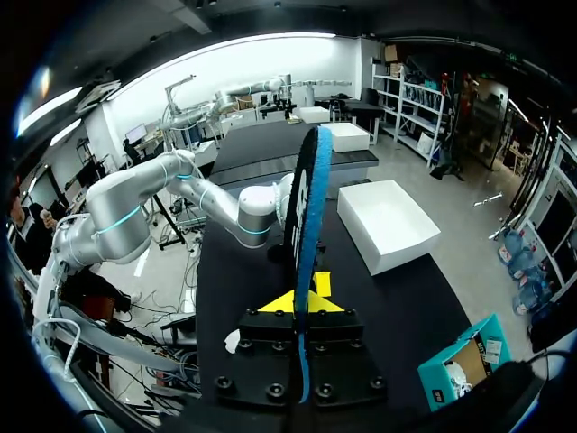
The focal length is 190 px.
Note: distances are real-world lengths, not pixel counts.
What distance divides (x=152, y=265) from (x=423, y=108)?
17.966 feet

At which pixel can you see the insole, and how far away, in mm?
(306,244), 82 mm

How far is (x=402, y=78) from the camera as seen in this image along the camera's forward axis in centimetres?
254.5

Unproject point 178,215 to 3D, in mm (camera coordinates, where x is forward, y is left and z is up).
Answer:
(1745, 1336, 75)

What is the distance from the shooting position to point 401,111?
3116mm

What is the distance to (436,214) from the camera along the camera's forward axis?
1.96m

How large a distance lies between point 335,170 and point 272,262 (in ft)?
2.84

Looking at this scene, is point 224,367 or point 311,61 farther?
point 311,61

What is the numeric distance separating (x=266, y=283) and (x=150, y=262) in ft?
6.32

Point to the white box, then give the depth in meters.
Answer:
(388,221), 0.654 meters

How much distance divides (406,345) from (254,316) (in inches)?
24.69

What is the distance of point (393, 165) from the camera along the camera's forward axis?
111.58 inches

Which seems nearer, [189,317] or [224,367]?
[224,367]

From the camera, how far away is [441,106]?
79.45 inches

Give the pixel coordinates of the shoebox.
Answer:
[464, 365]

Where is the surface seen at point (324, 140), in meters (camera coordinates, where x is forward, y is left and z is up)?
(0.076, -0.010, 0.035)

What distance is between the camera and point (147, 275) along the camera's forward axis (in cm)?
151.6

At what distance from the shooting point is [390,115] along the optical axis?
408.5cm

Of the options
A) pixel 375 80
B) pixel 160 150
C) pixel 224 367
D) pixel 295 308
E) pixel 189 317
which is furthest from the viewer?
pixel 375 80

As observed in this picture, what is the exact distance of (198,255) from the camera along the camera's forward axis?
1.70m
